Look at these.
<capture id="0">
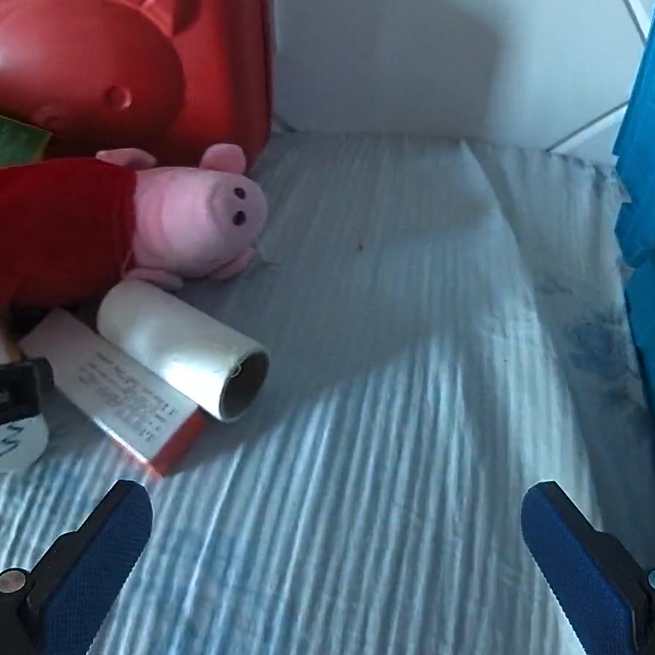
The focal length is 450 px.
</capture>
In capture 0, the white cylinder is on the left.
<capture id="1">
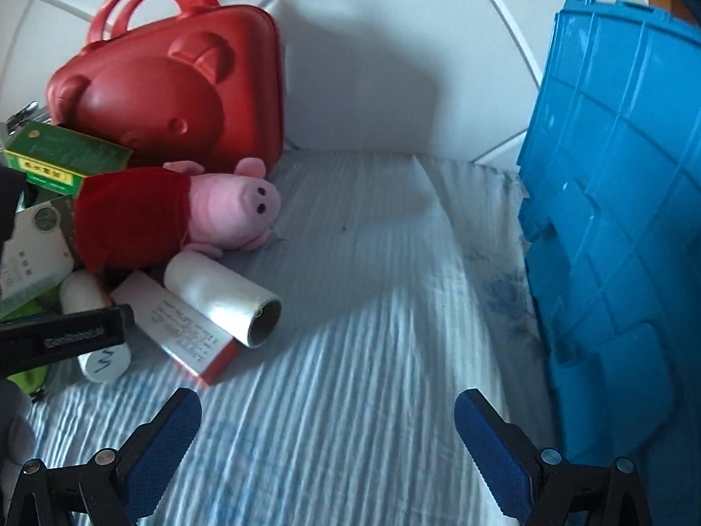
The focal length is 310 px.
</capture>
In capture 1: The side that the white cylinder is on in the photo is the left.
